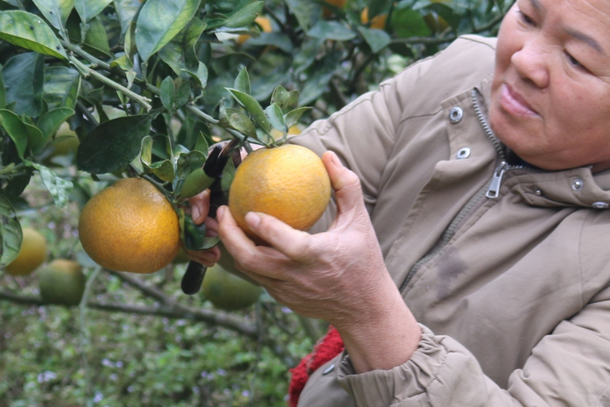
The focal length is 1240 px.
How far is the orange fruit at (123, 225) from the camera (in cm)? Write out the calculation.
Edge pixels: (78, 225), (179, 225)
Actual size ≈ 11.2 cm
Size in the image = 179 - 78 = 101 px
Distance = focal length × actual size / size in the image = 1240 × 11.2 / 101 = 137.5 cm
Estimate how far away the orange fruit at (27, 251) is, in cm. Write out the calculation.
Edge pixels: (33, 226), (11, 276)
Actual size ≈ 10.0 cm
Size in the image = √((33 - 11)² + (276 - 226)²) = 55 px
Distance = focal length × actual size / size in the image = 1240 × 10.0 / 55 = 225.5 cm
